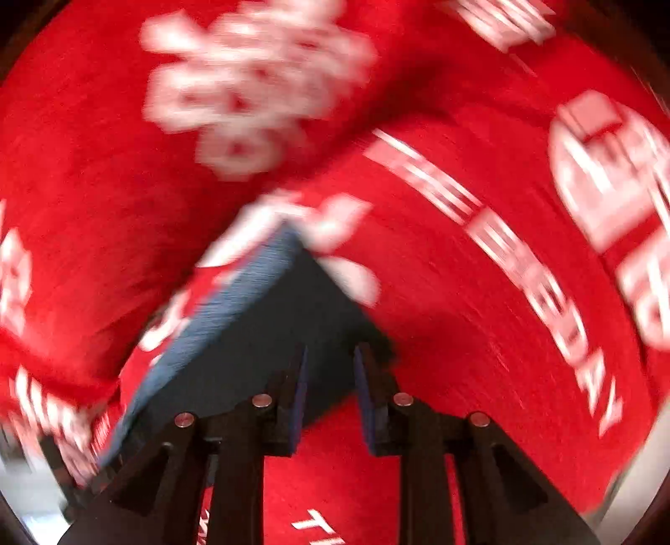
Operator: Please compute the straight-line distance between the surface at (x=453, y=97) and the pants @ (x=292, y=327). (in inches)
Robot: About 11.9 inches.
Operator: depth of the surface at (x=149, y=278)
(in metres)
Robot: About 0.243 metres.
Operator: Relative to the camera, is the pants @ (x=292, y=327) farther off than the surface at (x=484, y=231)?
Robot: Yes.
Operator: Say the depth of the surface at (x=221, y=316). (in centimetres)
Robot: About 24.9 centimetres.
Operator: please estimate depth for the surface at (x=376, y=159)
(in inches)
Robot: About 8.8 inches.
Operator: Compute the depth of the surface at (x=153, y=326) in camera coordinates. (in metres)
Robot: About 0.326 metres.
